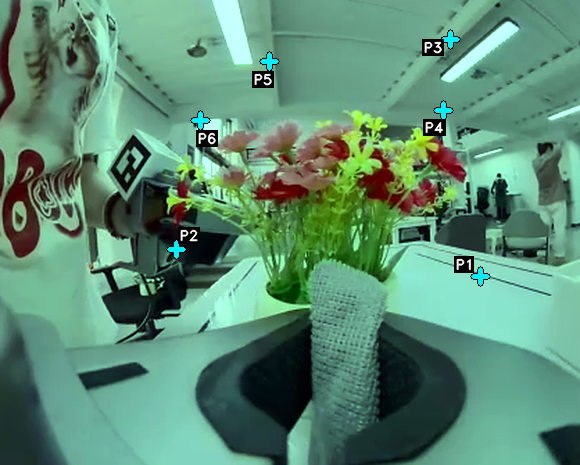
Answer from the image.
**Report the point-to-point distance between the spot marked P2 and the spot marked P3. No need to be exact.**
That's roughly 10 feet.

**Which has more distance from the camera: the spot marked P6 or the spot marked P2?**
That's the spot marked P6.

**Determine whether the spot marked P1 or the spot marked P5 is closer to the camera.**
The spot marked P1, I think.

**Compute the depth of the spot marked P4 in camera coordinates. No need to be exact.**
It's about 10 feet away.

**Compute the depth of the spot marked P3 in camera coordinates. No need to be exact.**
Somewhere near 4 feet.

